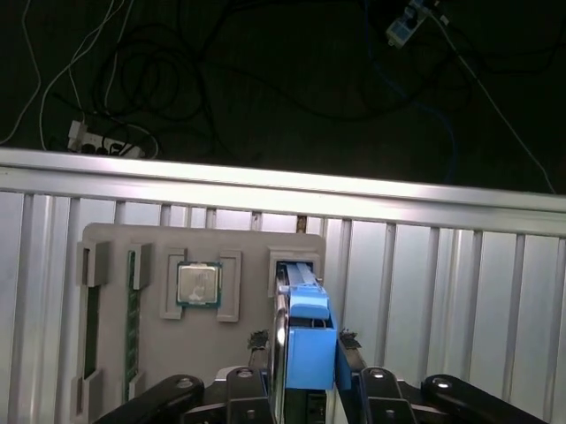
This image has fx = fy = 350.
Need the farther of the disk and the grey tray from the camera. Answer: The grey tray.
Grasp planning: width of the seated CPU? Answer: About 0.036 metres.
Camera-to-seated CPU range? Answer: About 0.288 metres.
